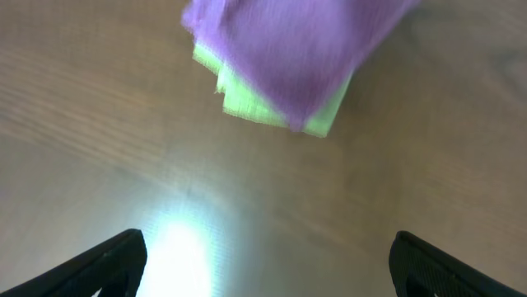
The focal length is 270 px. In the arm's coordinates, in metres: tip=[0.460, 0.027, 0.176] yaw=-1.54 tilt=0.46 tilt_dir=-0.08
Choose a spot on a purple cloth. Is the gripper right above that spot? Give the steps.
Purple cloth: at (293, 44)
Where the gripper would land: (254, 182)
Offset right in the image ≈ 0.028 m
Offset up in the image ≈ 0.114 m
Image right, in the arm's axes = (cos(yaw), sin(yaw)) = (cos(-1.54), sin(-1.54)) = (0.031, -1.000)
Image up, in the arm's axes = (-sin(yaw), cos(yaw)) = (1.000, 0.031)
Move = offset right × image right + offset up × image up = 0.028 × (0.031, -1.000) + 0.114 × (1.000, 0.031) = (0.115, -0.024) m
New position = tip + move = (0.460, 0.027) + (0.115, -0.024) = (0.575, 0.003) m
Distance to move = √(0.115² + (-0.024)²) = 0.117 m
Lined up (within 0.02 m)? 0.117 ≥ 0.02, so no
